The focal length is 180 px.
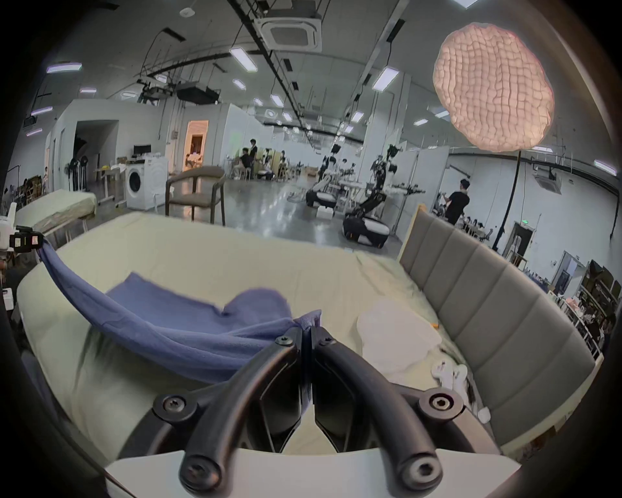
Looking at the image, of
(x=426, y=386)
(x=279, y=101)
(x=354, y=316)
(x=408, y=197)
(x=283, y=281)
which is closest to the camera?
(x=426, y=386)

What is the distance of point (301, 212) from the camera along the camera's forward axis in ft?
11.688

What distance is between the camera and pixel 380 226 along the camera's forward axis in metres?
2.541

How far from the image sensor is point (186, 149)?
225.75 inches

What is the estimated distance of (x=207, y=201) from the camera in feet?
5.030

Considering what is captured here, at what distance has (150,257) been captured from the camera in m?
0.587

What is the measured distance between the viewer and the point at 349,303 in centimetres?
64.1

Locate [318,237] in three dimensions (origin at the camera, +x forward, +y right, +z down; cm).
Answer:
(254.4, 10.5, -16.7)

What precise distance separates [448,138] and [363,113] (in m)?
4.320

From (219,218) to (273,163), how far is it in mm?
5117

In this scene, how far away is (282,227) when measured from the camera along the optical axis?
8.682ft

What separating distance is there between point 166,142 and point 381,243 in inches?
322.94

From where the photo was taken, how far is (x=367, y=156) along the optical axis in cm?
525.7

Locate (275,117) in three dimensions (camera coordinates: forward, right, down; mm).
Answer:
(6408, -1502, -5592)

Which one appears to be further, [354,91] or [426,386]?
[354,91]

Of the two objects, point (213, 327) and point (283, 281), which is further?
point (283, 281)

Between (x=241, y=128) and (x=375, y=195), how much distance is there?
22.048 ft

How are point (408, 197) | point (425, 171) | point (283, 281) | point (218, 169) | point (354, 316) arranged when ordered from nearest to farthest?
point (354, 316) → point (283, 281) → point (218, 169) → point (425, 171) → point (408, 197)

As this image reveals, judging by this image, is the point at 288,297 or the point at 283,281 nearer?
the point at 288,297

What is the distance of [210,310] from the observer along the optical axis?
1.533 ft

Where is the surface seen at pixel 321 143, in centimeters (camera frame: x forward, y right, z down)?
(677.1, 41.8, -437.3)

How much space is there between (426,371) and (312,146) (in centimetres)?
774.7

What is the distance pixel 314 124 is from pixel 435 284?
8.110 metres
